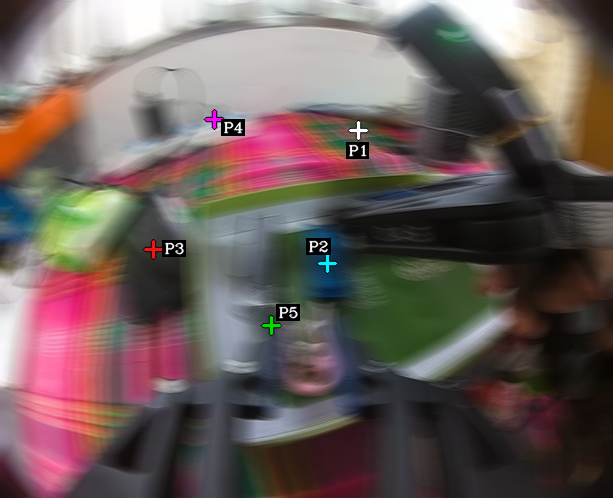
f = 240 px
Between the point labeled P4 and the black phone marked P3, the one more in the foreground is the black phone marked P3.
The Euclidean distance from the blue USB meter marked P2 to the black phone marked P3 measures 5.6 inches.
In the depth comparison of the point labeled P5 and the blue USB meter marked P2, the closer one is the point labeled P5.
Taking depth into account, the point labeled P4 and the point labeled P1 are 9.6 inches apart.
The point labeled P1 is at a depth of 13.9 inches.
